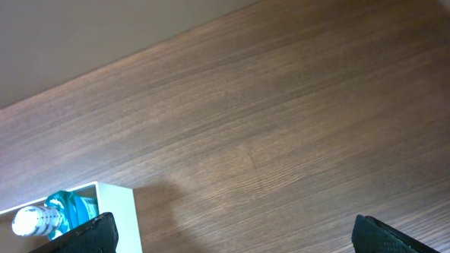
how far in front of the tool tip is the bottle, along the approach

About 6.6 inches.

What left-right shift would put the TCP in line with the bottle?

8.6 inches left.

